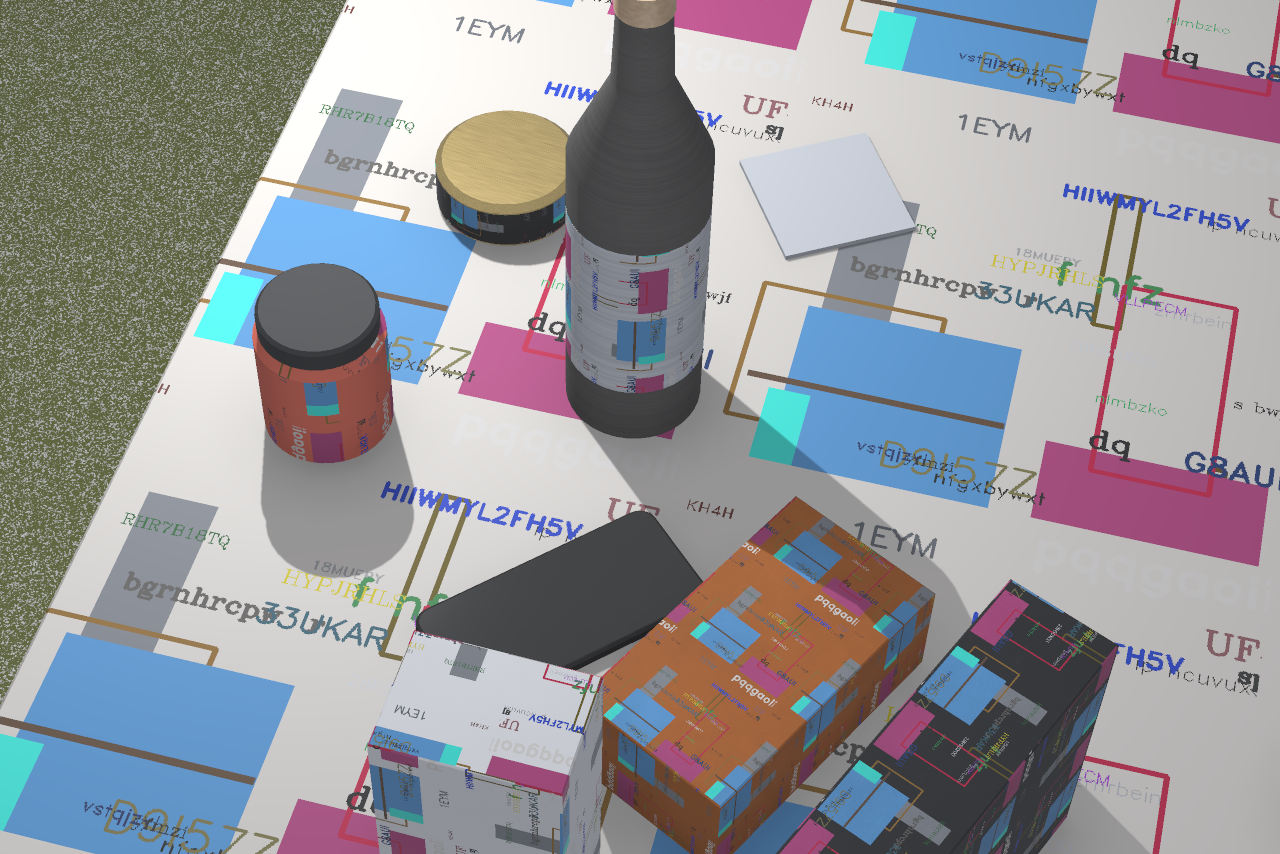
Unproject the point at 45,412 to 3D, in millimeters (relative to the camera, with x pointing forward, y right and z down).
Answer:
(2385, -559, -14)

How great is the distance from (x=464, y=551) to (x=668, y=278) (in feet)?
0.610

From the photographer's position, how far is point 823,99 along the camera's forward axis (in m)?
1.577

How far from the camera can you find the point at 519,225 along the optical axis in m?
1.476

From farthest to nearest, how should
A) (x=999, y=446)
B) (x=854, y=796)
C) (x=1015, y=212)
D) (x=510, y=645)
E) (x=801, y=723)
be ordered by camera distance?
(x=1015, y=212)
(x=999, y=446)
(x=510, y=645)
(x=801, y=723)
(x=854, y=796)

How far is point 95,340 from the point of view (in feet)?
8.011

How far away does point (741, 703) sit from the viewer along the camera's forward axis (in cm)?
122.5

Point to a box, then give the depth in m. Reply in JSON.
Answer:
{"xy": [758, 679], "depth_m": 1.234}

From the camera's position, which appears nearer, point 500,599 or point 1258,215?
point 500,599

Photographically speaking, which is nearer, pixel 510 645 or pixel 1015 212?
pixel 510 645

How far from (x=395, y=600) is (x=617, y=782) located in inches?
6.54

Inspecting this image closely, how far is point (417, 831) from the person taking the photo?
3.745 ft

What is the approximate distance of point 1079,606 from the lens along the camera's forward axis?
134.2cm

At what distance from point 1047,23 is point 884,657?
1.768 ft

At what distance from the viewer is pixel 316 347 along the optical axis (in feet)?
4.327

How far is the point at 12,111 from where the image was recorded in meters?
2.632

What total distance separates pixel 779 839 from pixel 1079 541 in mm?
249

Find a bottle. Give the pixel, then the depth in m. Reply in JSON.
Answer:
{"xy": [637, 236], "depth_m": 1.278}

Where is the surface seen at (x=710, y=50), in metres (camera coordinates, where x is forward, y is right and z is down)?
(1.602, 0.045, -0.238)
